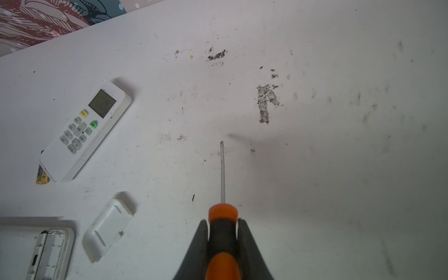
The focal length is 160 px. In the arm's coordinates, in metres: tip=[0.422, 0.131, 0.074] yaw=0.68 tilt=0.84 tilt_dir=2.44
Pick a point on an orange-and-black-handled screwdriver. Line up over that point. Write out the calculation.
Orange-and-black-handled screwdriver: pixel (224, 257)
Spot straight below the gripper: (221, 227)
Offset right in the picture ≈ 0.005 m
Offset up in the picture ≈ -0.008 m
Picture right, in the arm's axes = (cos(yaw), sin(yaw)) = (cos(0.68), sin(0.68)) = (0.778, 0.629)
Picture up, in the arm's axes = (-sin(yaw), cos(yaw)) = (-0.629, 0.778)
Move = offset right × picture right + offset up × picture up = 0.005 × (0.778, 0.629) + (-0.008) × (-0.629, 0.778) = (0.009, -0.003) m
Goal = tip + move = (0.422, 0.131) + (0.009, -0.003) = (0.431, 0.128) m
Distance to move = √(0.009² + (-0.003)²) = 0.009 m
Already lined up (within 0.02 m)? 0.009 < 0.02, so yes
